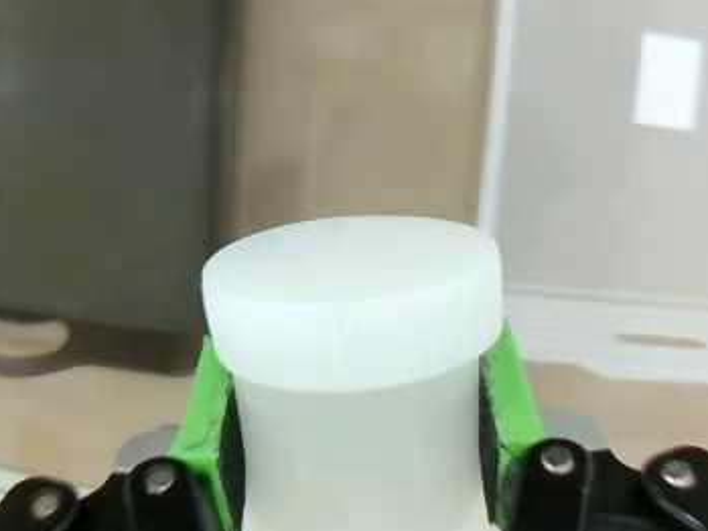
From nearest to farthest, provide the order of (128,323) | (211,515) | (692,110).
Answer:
(211,515) → (692,110) → (128,323)

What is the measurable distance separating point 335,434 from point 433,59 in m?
0.297

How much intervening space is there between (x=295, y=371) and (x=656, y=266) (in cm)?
33.8

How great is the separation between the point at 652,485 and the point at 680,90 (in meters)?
0.332

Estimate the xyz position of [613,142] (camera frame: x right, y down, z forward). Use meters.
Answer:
(0.145, -0.067, 0.388)

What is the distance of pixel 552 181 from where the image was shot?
39.6 cm

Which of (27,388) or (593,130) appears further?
(27,388)

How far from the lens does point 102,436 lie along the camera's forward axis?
0.458 m

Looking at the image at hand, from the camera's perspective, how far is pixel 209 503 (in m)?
0.116

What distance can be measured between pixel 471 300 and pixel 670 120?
0.312 metres

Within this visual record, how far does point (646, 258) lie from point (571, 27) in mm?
139

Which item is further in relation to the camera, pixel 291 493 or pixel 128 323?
pixel 128 323

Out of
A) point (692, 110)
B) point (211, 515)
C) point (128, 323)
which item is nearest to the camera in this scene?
point (211, 515)

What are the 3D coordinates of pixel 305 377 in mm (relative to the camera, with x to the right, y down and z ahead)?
(-8, 19, 123)

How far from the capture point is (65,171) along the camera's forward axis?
410 mm

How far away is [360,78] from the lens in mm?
389

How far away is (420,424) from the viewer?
5.05 inches

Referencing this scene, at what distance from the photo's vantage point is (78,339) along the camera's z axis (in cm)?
43.6

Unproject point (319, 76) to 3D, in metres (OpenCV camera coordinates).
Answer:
(-0.019, -0.103, 0.390)

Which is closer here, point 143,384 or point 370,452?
point 370,452

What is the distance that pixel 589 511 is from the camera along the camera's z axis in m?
0.102

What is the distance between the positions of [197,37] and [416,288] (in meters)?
0.309

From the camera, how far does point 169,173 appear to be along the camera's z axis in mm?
407
